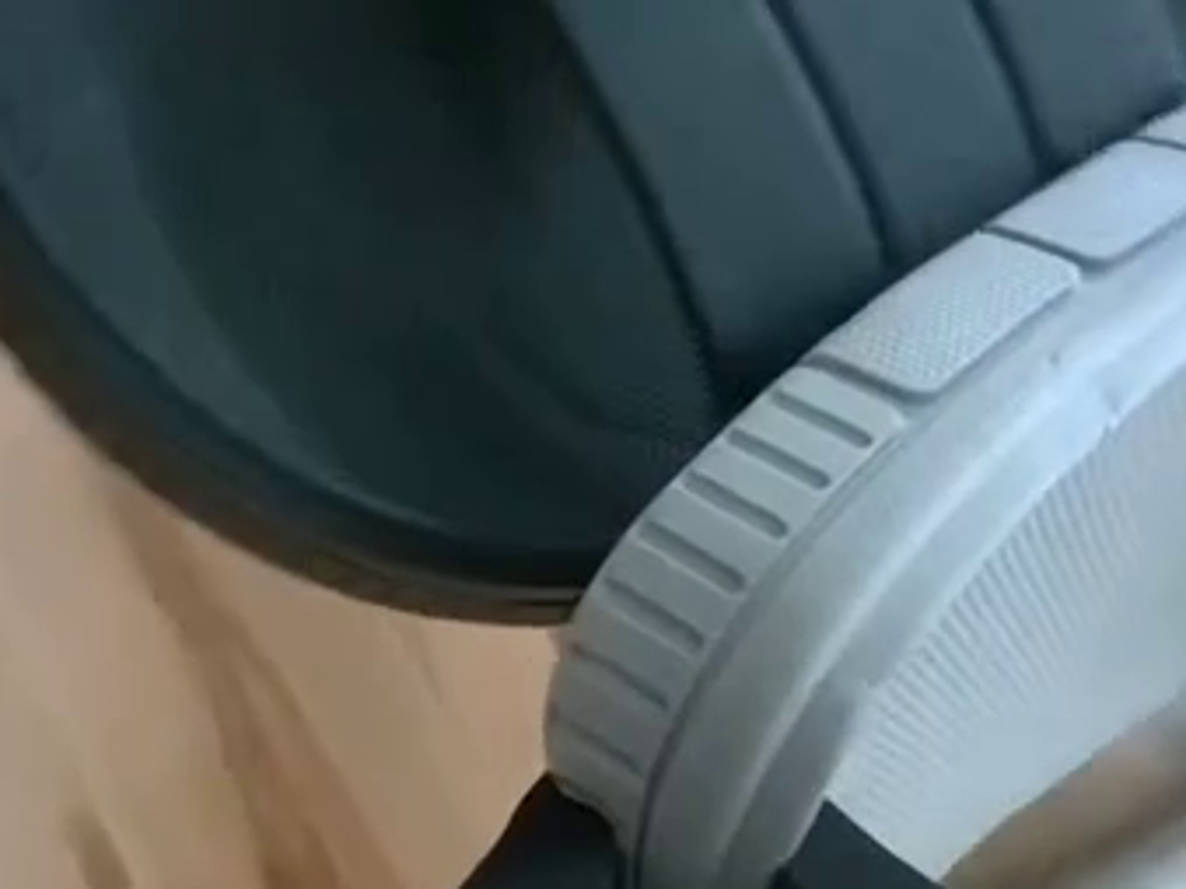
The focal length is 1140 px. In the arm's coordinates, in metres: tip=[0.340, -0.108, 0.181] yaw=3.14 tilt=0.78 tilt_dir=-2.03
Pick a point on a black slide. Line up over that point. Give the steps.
Black slide: pixel (523, 232)
Spot straight below the gripper: (694, 806)
Offset right in the picture ≈ -0.016 m
Offset up in the picture ≈ 0.065 m
Picture right, in the arm's axes = (cos(yaw), sin(yaw)) = (cos(3.14), sin(3.14)) = (-1.000, 0.002)
Picture up, in the arm's axes = (-sin(yaw), cos(yaw)) = (-0.002, -1.000)
Move = offset right × picture right + offset up × picture up = -0.016 × (-1.000, 0.002) + 0.065 × (-0.002, -1.000) = (0.016, -0.065) m
Target = tip + move = (0.340, -0.108) + (0.016, -0.065) = (0.356, -0.173) m
Distance to move = √(0.016² + (-0.065)²) = 0.067 m
Lined up already (within 0.02 m)? 0.067 ≥ 0.02, so no
